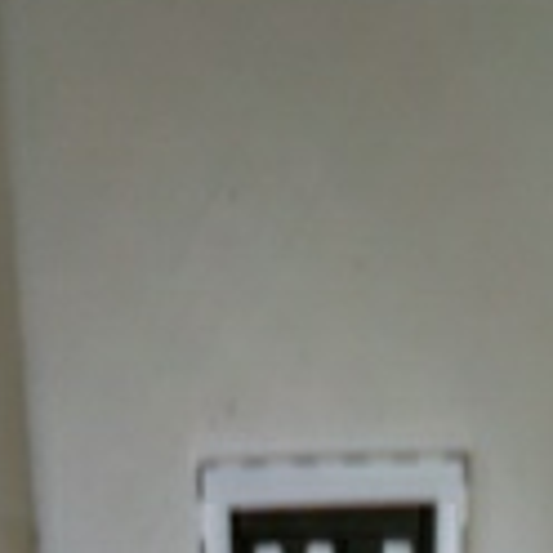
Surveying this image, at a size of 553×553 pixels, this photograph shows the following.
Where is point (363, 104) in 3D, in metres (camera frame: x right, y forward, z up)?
(0.008, 0.064, 0.009)

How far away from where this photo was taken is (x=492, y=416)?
2.67 inches

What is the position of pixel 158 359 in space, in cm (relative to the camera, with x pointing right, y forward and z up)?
(-1.1, 6.7, -0.4)

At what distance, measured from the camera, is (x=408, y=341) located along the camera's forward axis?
0.07m

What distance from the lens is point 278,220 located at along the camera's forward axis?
65mm

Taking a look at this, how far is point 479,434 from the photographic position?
6.8 centimetres

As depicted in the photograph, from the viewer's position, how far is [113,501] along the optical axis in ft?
0.23

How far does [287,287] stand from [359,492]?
0.045 feet

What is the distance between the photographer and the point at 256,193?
0.07 metres

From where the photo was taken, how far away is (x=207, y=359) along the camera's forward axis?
0.220 ft

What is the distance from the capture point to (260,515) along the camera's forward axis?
2.72 inches

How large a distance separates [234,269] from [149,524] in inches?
0.66

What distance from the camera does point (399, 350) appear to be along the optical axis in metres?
0.07

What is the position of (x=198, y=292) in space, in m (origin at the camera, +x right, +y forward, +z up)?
(-0.007, 0.066, -0.001)

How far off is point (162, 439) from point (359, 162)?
24 millimetres
